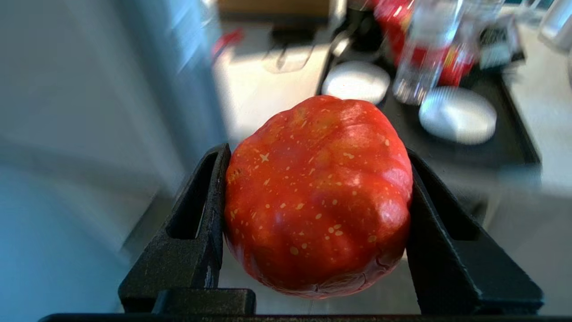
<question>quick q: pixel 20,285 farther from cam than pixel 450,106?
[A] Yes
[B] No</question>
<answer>A</answer>
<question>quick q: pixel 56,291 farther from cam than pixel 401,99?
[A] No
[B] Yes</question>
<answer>B</answer>
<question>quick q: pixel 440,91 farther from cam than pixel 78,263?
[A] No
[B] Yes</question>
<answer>A</answer>
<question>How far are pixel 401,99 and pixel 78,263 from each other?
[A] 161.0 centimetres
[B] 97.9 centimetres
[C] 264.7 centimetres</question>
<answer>B</answer>
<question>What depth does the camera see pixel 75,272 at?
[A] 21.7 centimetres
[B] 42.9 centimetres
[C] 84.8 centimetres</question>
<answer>C</answer>
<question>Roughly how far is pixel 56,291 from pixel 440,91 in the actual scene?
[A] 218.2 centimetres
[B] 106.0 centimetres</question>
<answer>B</answer>
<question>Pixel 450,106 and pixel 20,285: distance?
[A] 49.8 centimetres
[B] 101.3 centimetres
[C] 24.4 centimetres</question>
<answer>B</answer>
